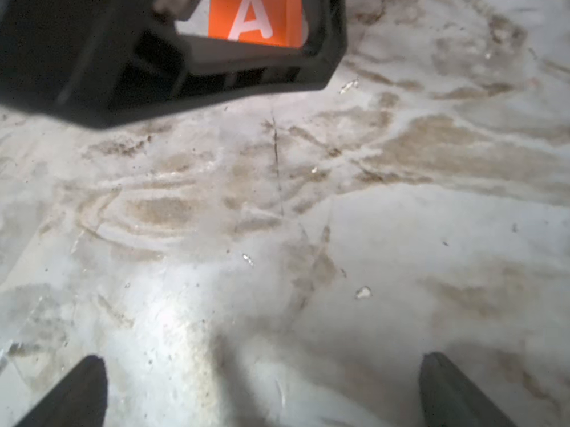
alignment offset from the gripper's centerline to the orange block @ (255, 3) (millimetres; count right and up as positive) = -4, 73
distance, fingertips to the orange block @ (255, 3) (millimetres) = 103
